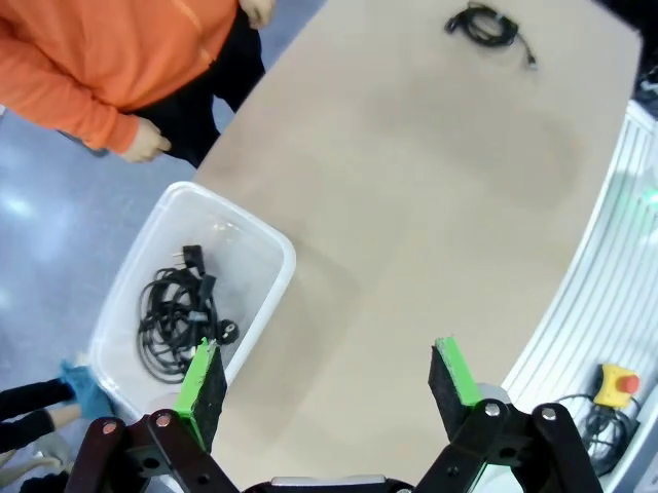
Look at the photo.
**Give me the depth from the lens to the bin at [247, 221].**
Approx. 465 mm.

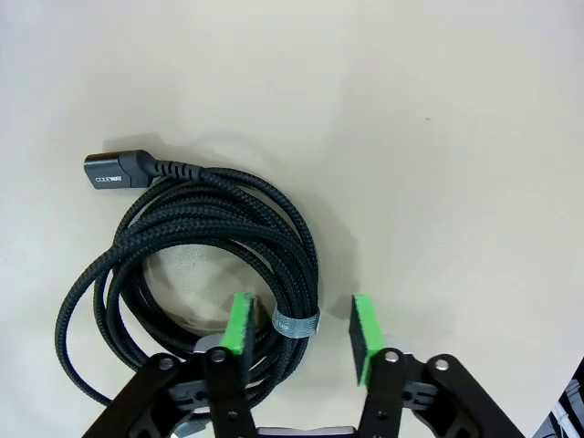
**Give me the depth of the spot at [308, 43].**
Approx. 120 mm.

